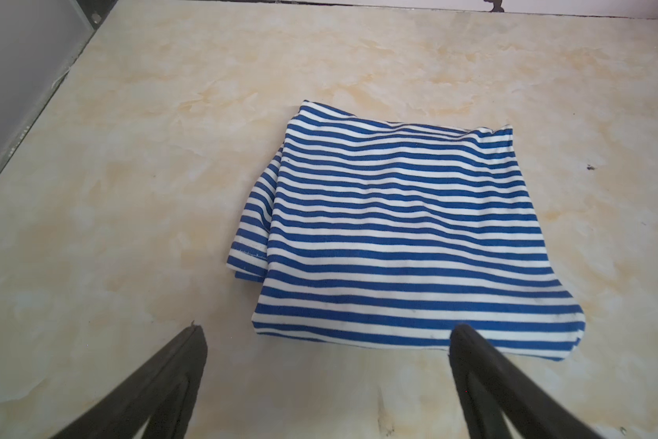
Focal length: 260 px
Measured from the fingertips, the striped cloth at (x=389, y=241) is 11 cm away.
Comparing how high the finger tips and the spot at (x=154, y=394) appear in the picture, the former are higher.
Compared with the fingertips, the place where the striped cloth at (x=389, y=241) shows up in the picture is higher.
